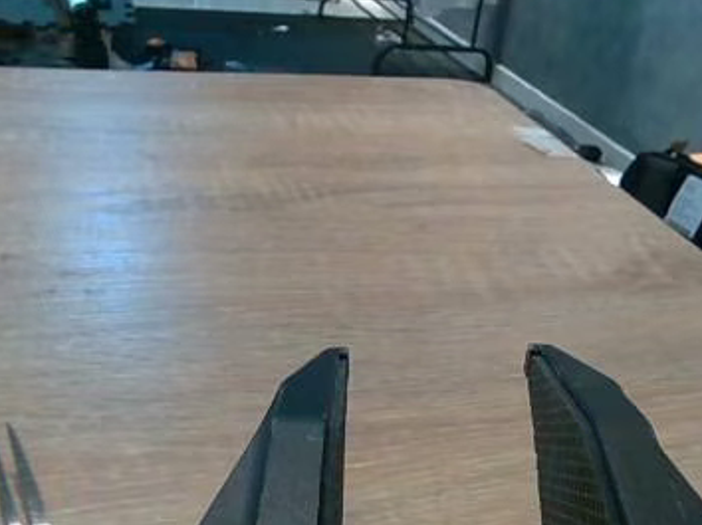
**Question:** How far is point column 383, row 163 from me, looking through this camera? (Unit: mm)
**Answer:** 475mm

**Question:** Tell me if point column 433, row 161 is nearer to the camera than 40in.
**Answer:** yes

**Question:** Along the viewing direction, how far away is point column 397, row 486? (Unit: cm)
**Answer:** 23.8cm

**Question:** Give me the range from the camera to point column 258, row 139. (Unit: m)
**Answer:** 0.491m

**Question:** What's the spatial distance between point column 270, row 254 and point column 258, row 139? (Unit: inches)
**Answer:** 5.9in

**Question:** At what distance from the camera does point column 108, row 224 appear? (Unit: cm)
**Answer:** 36.8cm

